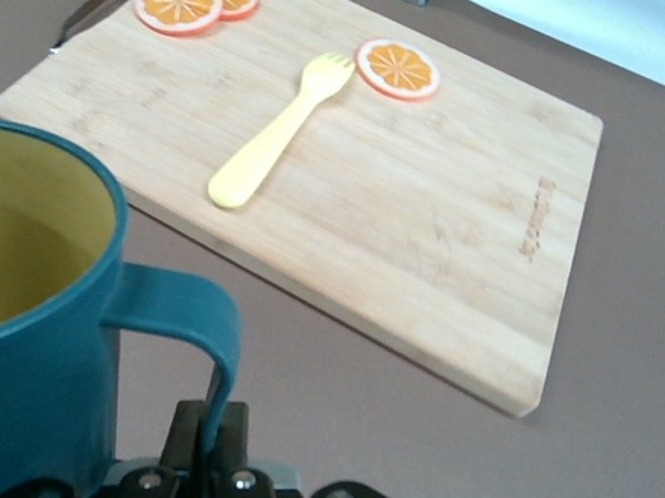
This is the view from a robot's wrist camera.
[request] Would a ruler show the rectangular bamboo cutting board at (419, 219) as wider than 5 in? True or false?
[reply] true
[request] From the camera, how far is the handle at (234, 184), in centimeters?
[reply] 31.7 cm
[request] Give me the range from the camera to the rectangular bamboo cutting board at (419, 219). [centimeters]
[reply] 33.3 cm
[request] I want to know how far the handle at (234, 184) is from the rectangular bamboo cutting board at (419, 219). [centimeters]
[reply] 10.7 cm
